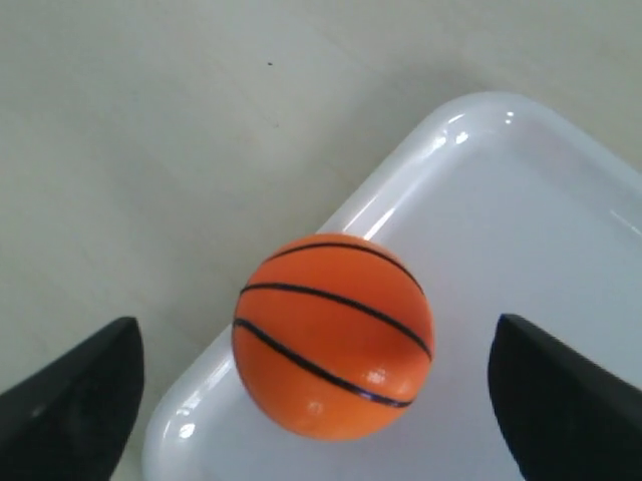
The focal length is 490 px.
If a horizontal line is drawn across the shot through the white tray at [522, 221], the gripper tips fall below it.
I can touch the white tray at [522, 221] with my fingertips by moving 78 mm right, 5 mm up and 74 mm forward.
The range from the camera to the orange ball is 122 mm.
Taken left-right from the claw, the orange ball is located 4 mm right.
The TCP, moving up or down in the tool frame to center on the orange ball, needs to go 2 mm up.
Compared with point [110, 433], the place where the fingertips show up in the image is higher.
